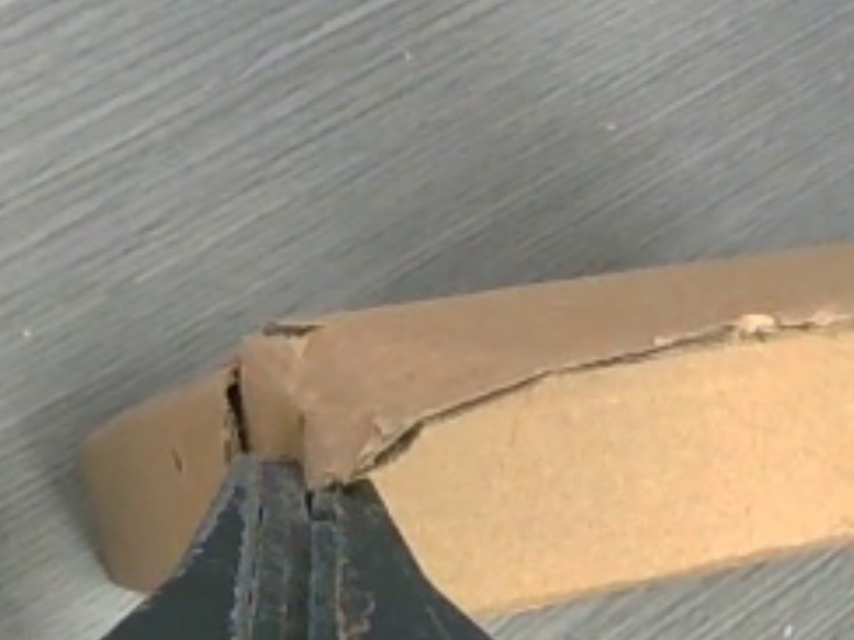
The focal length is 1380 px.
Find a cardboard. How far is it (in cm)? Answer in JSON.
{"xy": [631, 428], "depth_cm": 16.1}
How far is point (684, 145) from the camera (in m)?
0.33
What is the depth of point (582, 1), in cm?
32.9
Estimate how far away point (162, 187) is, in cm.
28.9
